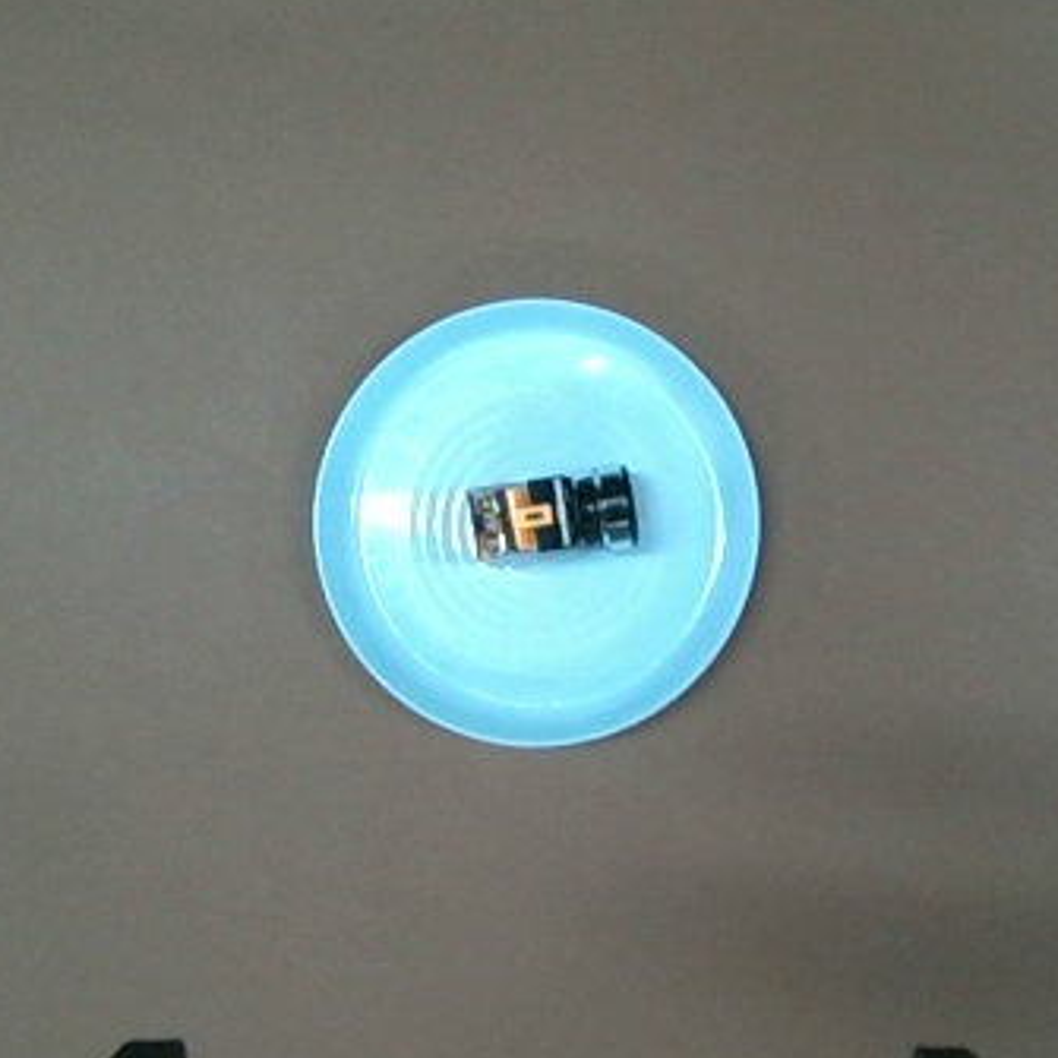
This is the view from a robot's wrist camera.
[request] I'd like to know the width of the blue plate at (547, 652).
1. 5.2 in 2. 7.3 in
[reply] 2. 7.3 in
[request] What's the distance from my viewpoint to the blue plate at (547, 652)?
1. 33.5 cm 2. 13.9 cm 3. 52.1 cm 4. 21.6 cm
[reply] 3. 52.1 cm
